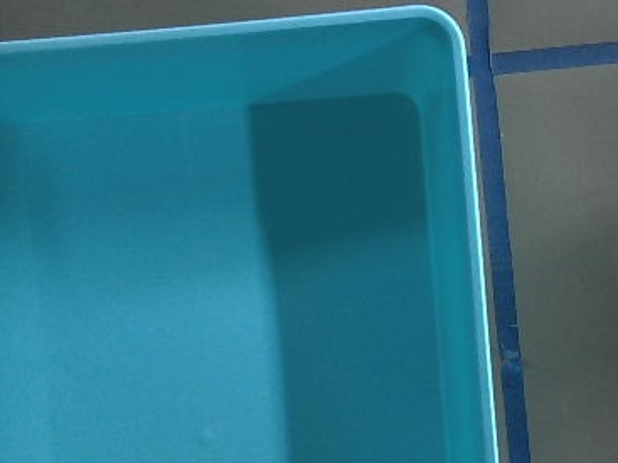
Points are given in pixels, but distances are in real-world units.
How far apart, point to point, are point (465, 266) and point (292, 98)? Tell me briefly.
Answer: Looks like 12.9 centimeters.
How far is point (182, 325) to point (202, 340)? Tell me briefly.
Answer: Close to 1.2 centimeters.
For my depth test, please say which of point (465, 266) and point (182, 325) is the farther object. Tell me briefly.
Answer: Farther: point (182, 325)
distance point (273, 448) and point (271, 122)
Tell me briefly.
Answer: About 15.0 centimeters.
